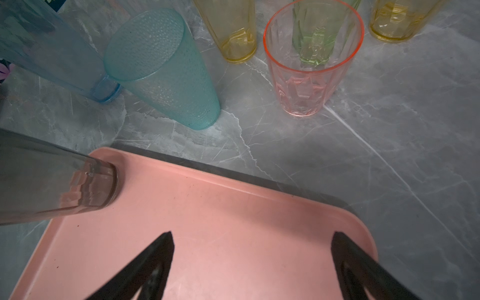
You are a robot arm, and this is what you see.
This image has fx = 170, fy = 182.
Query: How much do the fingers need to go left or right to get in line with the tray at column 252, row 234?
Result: Right 0.4 centimeters
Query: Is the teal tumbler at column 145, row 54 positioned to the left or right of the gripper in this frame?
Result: Left
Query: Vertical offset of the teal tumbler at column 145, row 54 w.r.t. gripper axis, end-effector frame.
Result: Up 8.7 centimeters
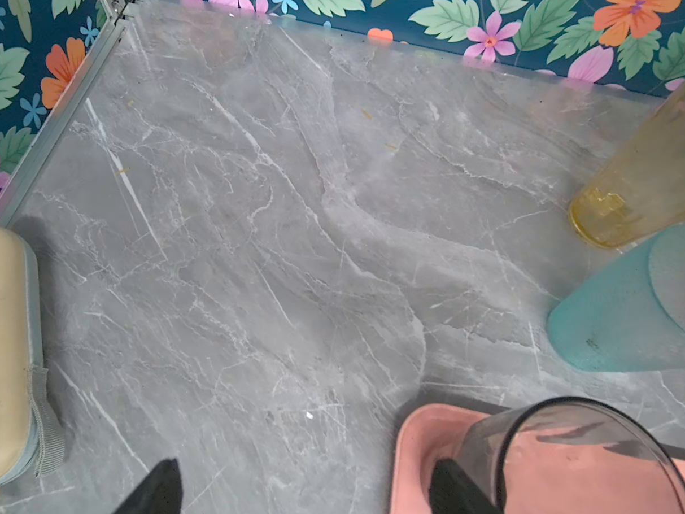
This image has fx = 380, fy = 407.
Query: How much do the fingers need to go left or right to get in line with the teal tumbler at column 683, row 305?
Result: Right 22.0 centimeters
